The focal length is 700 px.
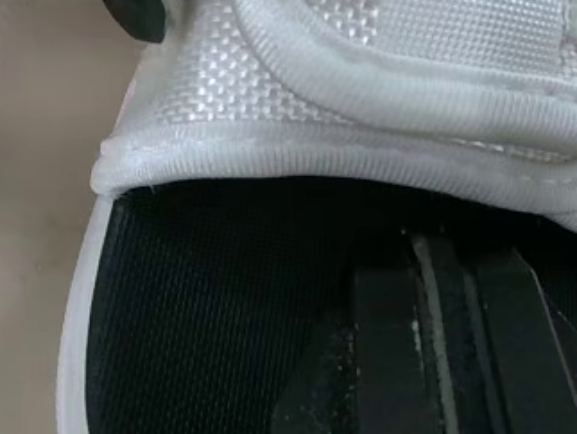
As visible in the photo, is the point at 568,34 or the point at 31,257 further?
the point at 31,257

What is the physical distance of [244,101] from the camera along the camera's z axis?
84 mm

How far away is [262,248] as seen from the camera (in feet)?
0.306

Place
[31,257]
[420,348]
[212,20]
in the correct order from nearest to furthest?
[420,348], [212,20], [31,257]

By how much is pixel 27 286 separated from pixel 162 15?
0.047m

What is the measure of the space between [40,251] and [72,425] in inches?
1.31

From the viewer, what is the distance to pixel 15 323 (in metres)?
0.107

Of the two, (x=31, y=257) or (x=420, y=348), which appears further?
(x=31, y=257)

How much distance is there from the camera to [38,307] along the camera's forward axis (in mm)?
108

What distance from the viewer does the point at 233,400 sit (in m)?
0.088

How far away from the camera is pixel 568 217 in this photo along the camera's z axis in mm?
91

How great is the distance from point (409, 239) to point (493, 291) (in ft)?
0.064

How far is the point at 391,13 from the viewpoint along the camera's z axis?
0.080 metres

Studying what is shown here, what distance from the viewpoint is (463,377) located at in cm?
6.2

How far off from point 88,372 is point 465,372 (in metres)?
0.046

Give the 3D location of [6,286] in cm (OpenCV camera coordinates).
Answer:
(-4.1, 1.0, 10.8)

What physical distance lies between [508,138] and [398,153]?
14 mm

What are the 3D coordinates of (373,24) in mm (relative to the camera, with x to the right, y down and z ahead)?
(10, -22, 80)

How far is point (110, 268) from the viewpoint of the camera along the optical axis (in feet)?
0.295

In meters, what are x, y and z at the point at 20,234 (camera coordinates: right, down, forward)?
(-0.040, 0.002, 0.111)

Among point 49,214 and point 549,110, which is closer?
point 549,110

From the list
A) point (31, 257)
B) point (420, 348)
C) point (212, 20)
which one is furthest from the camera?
point (31, 257)
